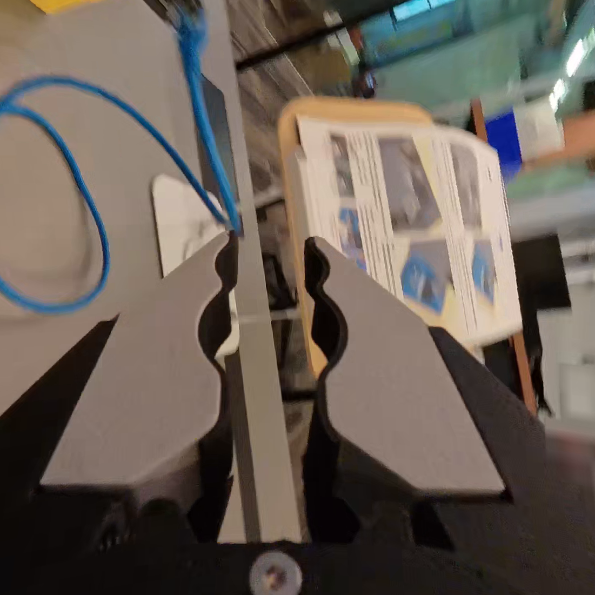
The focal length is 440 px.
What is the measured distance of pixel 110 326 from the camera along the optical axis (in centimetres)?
9.1

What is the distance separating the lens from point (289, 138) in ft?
1.60

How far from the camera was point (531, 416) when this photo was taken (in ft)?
0.26

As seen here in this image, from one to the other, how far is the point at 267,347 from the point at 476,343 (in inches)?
13.04

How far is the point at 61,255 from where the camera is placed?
364 millimetres

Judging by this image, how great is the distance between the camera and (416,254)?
0.55 meters

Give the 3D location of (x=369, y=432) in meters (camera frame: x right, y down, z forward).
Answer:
(0.012, 0.022, 0.073)

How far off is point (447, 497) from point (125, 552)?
0.145 feet

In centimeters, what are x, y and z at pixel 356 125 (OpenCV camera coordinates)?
(7.0, -21.0, 52.6)

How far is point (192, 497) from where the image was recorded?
0.07m

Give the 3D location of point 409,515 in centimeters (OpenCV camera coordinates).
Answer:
(1.6, 3.1, 6.5)

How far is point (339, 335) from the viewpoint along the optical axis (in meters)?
0.10

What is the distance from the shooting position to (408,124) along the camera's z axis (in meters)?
0.56

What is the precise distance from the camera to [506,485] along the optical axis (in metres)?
0.07
